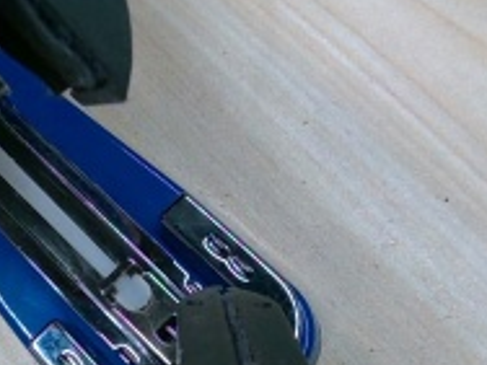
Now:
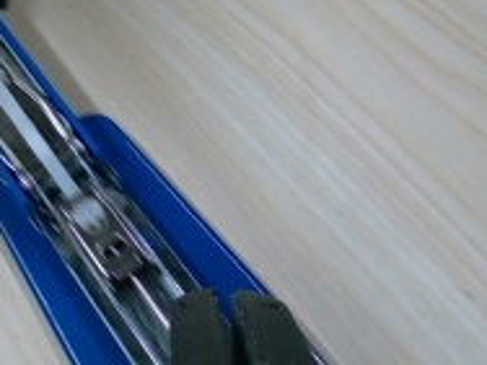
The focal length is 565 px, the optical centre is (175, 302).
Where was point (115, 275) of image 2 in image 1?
moved
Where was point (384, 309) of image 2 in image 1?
[353, 219]
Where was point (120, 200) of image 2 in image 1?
moved
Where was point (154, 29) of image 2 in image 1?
out of view
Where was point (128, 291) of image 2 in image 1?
moved
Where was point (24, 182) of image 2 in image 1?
moved
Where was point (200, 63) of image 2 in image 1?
out of view
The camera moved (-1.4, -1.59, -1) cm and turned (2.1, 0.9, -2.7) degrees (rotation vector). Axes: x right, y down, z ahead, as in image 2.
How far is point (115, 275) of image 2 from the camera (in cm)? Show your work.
In image 1: it moved, so can't triangulate
Estimated depth ≈ 14.1 cm
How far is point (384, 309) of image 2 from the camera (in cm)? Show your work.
In image 1: (353, 219)
Lens distortion: small
Corrected for the turn = (353, 219) rotated by (-2.1, -0.9, 2.7) degrees = (346, 249)
Disparity in y = 249 - 309 = -60 px
Pixels from centre = 249 - 302 = -53 px
Depth = (focal length · move down - pixels from centre · move ahead) / disparity = (565 · (-1.59) - (-53) · (-1)) / (-60) = (-898.35 - 53) / (-60) = -951.35 / (-60) = 15.9 cm
